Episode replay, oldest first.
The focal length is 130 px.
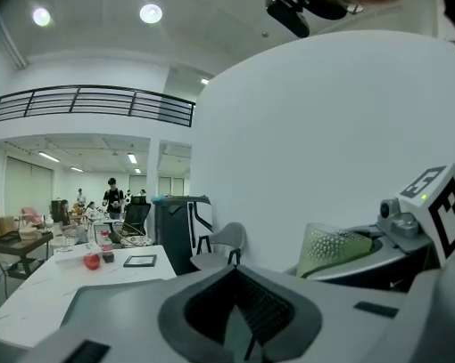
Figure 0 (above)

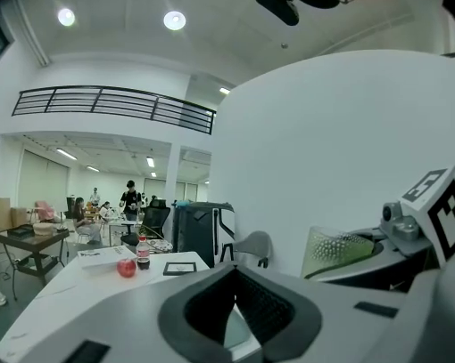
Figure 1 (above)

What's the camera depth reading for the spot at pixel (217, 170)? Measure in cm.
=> 276.5 centimetres
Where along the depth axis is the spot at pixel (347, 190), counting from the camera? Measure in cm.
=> 73.4 centimetres
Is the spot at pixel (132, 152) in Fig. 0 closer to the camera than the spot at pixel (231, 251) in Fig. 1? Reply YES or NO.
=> NO
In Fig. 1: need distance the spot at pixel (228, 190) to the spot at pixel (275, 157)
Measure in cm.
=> 103.8 centimetres
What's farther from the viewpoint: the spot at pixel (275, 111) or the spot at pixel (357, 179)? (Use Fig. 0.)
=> the spot at pixel (275, 111)
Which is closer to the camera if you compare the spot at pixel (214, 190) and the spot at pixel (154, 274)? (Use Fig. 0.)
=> the spot at pixel (154, 274)
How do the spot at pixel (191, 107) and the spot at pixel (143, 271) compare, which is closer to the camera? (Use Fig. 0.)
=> the spot at pixel (143, 271)
